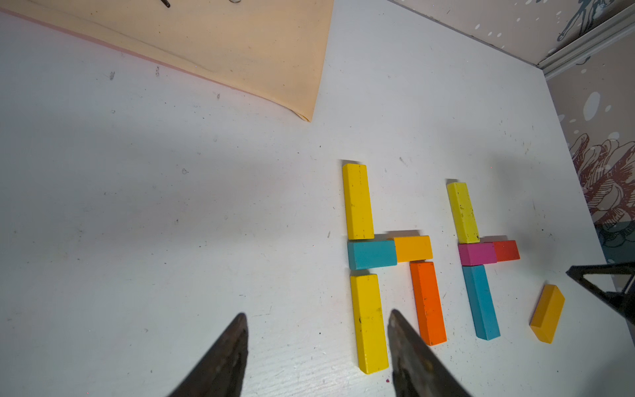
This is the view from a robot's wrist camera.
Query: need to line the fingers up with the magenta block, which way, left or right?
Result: right
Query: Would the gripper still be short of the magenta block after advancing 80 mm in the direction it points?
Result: yep
